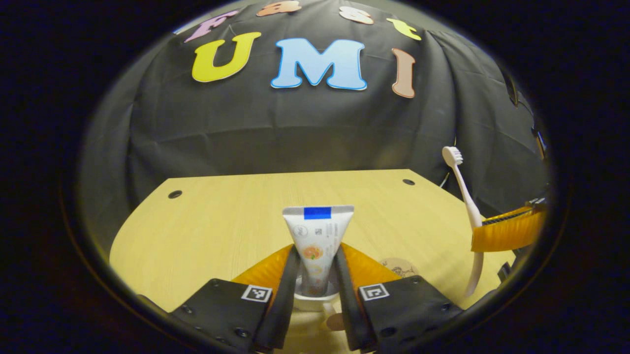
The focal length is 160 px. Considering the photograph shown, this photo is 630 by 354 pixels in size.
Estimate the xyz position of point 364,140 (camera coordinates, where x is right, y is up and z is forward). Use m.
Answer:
(0.208, 0.190, 0.611)

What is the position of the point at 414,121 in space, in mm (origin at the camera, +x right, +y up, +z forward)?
(456, 308, 563)

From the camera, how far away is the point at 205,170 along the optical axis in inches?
22.00

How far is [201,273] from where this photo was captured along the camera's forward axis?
177 millimetres

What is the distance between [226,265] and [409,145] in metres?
0.824

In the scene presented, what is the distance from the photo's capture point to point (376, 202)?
0.451 meters

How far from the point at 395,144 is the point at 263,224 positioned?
636 mm

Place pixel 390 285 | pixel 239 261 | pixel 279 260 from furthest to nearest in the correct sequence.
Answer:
pixel 239 261 > pixel 279 260 > pixel 390 285

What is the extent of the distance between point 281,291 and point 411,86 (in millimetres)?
797

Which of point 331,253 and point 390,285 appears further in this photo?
point 331,253

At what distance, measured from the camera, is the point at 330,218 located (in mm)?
91

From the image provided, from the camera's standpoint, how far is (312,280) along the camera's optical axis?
0.103 m

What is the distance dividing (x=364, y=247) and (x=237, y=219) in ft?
0.980

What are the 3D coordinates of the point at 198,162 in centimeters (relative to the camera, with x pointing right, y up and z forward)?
(-49.4, 8.6, 53.3)

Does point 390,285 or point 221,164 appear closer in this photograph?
point 390,285

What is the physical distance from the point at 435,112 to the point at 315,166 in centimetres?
65.9

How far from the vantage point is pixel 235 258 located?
235 millimetres

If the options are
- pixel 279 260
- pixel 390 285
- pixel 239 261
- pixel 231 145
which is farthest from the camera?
pixel 231 145

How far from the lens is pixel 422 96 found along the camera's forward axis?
0.472m

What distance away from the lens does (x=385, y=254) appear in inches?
10.09

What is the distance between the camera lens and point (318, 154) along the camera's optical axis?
0.618m

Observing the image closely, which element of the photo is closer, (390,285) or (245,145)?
(390,285)

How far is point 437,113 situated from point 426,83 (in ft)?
0.582
